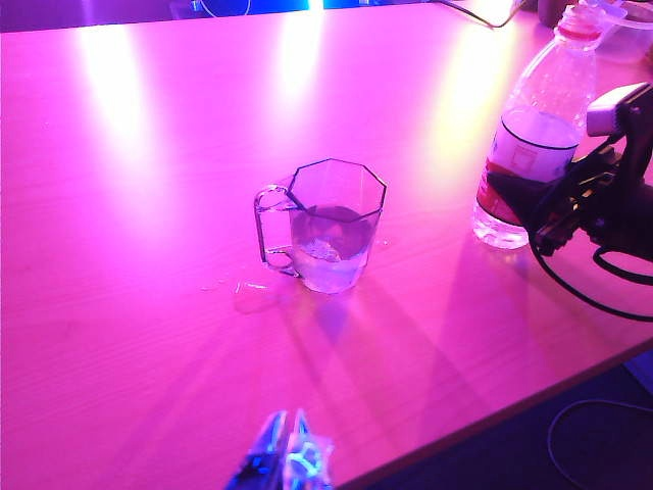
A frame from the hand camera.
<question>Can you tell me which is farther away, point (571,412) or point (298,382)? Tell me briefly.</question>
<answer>It would be point (571,412).</answer>
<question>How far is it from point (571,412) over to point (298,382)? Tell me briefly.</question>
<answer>It comes to 47.0 inches.</answer>
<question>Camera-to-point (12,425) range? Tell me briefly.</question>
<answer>It's 12.8 inches away.</answer>
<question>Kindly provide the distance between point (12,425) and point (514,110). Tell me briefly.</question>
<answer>Best guess: 18.1 inches.</answer>
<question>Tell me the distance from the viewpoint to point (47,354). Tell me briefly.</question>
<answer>Somewhere near 14.3 inches.</answer>
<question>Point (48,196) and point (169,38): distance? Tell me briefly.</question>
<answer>That's roughly 16.1 inches.</answer>
